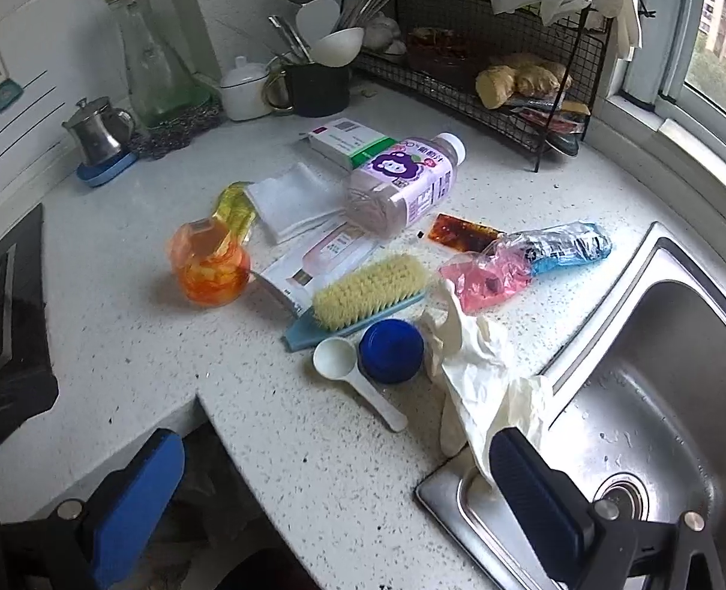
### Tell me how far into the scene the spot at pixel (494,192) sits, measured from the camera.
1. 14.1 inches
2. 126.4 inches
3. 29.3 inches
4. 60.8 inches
1

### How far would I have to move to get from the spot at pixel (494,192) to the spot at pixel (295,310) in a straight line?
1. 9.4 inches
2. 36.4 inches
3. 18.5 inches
1

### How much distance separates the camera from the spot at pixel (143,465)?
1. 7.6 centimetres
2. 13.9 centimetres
1

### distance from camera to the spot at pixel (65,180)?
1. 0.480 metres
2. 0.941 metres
1

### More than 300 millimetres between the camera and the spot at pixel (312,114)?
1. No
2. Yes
2

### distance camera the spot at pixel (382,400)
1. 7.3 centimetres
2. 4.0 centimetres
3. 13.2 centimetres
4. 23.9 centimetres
4

